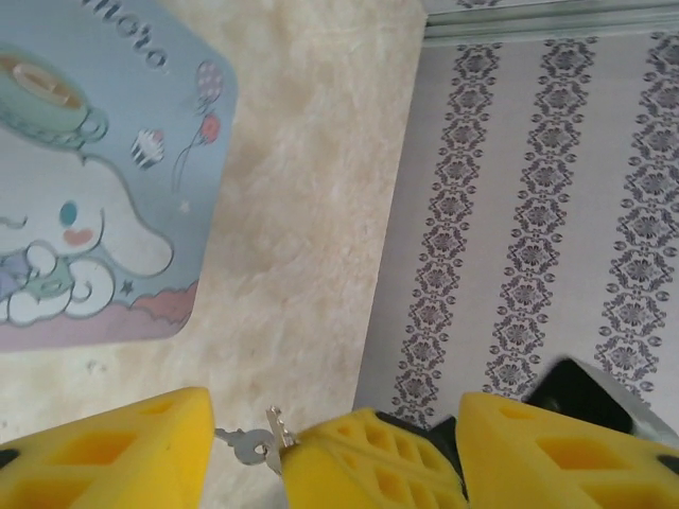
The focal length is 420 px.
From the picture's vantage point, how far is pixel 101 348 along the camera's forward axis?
0.784 ft

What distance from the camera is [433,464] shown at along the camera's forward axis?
15.1cm

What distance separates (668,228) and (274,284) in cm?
53.0

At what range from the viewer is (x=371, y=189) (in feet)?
1.827

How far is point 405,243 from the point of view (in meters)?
0.700

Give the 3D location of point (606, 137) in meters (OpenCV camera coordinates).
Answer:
(0.392, -0.173, 0.591)

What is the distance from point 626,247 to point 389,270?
0.339 metres

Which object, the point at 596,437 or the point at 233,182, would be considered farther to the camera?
the point at 233,182

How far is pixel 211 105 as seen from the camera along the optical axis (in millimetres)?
184

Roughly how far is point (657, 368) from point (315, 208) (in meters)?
0.496

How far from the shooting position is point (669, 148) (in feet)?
1.826

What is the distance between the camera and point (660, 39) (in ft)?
1.883

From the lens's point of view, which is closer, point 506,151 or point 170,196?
point 170,196

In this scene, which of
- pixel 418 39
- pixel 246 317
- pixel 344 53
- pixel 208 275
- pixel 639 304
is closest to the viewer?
pixel 208 275

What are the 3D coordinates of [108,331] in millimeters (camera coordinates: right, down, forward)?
(-85, 28, 158)

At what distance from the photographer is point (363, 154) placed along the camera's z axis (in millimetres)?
514

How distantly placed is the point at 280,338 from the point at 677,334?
1.681ft
